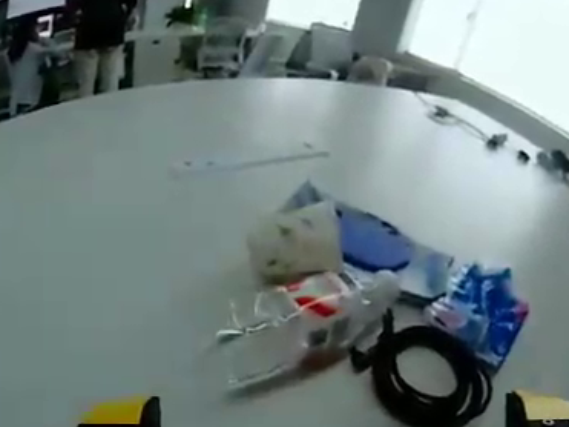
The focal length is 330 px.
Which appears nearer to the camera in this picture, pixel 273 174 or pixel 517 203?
pixel 273 174

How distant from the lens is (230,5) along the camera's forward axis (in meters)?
4.603

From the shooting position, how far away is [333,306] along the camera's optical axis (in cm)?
22.9

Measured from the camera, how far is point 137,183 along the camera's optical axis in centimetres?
43.2

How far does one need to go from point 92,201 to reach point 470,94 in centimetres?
263.0

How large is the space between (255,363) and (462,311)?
0.210 meters

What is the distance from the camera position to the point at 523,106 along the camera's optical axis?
72.22 inches

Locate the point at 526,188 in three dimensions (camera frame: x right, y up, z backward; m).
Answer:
(0.668, 0.097, -0.727)

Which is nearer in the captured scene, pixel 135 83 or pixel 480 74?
pixel 480 74

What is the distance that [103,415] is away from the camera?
7.9cm

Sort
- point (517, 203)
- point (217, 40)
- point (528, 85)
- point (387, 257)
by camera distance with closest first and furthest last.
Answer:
point (387, 257) → point (517, 203) → point (528, 85) → point (217, 40)

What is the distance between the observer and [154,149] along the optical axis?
0.523 meters

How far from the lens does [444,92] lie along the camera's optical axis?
234.8cm

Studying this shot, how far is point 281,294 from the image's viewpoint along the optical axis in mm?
232

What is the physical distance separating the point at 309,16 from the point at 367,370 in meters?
4.069

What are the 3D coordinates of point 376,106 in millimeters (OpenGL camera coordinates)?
(291, 359, -1006)

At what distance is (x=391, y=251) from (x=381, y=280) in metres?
0.096

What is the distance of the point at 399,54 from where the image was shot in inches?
101.84

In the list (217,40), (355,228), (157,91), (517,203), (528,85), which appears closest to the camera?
(355,228)

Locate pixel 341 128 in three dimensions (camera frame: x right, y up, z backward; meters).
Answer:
(0.128, 0.202, -0.740)

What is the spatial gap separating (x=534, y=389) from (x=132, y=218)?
0.497 metres

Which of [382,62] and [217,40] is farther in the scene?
[217,40]

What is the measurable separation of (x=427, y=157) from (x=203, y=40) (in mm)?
2832
